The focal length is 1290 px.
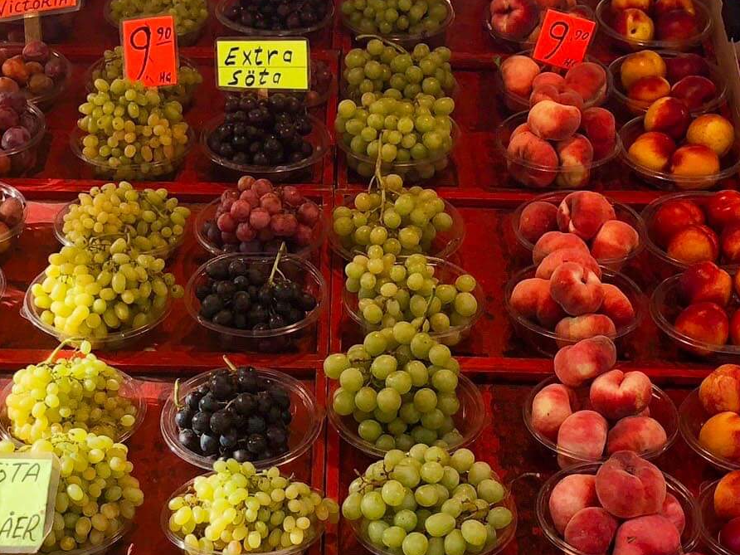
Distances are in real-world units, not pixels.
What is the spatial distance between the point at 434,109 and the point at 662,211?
646mm

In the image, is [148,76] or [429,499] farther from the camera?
[148,76]

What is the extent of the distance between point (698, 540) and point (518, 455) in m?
0.41

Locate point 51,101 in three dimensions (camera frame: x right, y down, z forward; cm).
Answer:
(-86, -47, 350)

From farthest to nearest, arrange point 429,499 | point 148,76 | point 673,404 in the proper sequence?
point 148,76
point 673,404
point 429,499

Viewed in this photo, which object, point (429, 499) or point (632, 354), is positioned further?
point (632, 354)

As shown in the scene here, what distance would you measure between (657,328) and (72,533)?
138cm

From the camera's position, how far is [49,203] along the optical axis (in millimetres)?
3233

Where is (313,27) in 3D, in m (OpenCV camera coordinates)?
(-0.16, -0.70, 3.70)

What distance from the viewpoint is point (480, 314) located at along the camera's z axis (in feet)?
9.72

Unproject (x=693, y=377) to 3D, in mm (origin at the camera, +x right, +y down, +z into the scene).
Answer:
(688, 216, 2765)

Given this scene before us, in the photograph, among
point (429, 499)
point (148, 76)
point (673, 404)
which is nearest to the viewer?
point (429, 499)

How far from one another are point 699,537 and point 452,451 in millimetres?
480

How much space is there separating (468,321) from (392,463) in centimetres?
56

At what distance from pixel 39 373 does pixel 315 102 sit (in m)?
1.33

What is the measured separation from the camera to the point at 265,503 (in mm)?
2255

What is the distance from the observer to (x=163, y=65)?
3.28 meters

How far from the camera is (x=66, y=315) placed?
2746 millimetres

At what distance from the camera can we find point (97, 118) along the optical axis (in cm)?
326

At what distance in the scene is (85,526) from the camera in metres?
2.24

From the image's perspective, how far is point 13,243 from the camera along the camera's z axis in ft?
10.1

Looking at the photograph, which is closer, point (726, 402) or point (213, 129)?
point (726, 402)

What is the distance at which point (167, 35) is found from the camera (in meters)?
3.26
